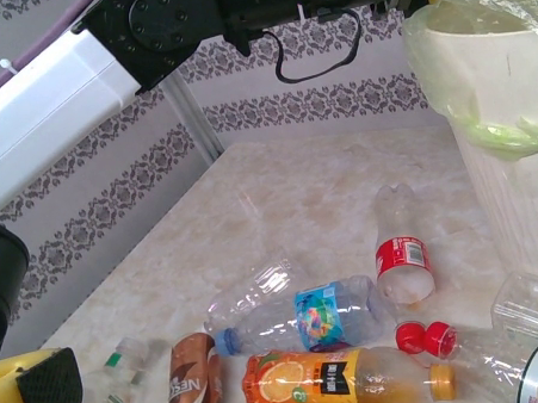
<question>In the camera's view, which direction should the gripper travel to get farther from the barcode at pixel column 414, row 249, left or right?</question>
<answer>left</answer>
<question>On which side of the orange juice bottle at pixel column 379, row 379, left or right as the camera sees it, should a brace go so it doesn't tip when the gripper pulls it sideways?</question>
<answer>left</answer>
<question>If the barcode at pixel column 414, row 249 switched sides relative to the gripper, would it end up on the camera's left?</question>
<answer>yes</answer>
